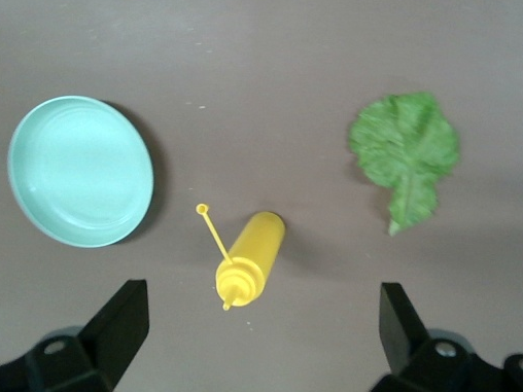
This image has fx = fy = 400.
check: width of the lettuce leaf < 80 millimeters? no
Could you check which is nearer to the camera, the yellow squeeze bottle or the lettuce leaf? the yellow squeeze bottle
